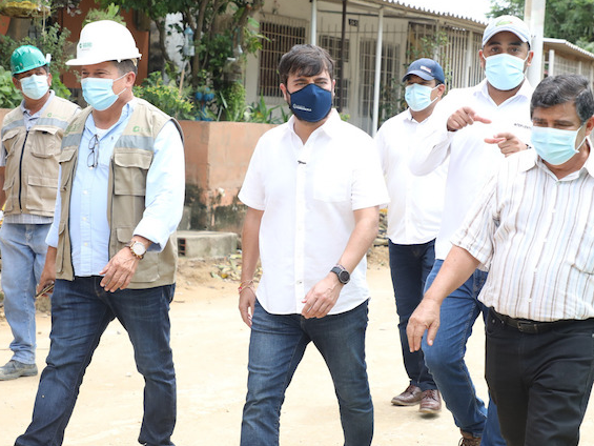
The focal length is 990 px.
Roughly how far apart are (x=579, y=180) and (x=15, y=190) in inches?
165

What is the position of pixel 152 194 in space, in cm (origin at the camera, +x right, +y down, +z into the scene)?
(-63, -13, 431)

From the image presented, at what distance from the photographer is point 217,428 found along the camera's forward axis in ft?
18.2

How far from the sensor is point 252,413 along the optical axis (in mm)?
3966

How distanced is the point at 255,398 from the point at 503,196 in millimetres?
1280

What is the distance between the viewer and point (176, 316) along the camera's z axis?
9.05 metres

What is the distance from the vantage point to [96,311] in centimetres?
441

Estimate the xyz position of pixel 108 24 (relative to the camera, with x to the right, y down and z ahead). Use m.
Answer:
(-0.83, -0.87, 4.39)

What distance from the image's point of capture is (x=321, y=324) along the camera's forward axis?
13.2ft

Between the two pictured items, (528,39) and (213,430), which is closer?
(528,39)

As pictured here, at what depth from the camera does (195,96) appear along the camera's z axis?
13.4 m

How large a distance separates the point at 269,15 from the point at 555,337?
13373 mm

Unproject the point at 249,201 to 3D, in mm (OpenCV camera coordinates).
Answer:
(-201, -92, 4214)

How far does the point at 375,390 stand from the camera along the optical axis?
6.47 metres

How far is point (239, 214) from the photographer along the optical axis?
40.8 feet

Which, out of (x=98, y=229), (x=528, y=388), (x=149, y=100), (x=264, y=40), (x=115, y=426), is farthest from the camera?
(x=264, y=40)

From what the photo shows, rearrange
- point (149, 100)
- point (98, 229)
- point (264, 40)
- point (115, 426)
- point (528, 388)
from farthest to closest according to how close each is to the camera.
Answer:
point (264, 40) → point (149, 100) → point (115, 426) → point (98, 229) → point (528, 388)

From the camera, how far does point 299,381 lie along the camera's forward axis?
6.68 metres

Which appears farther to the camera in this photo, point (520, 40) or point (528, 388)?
point (520, 40)

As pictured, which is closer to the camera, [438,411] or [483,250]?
[483,250]

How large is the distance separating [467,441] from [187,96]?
942cm

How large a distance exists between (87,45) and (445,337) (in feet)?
6.66

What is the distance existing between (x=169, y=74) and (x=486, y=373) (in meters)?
10.7
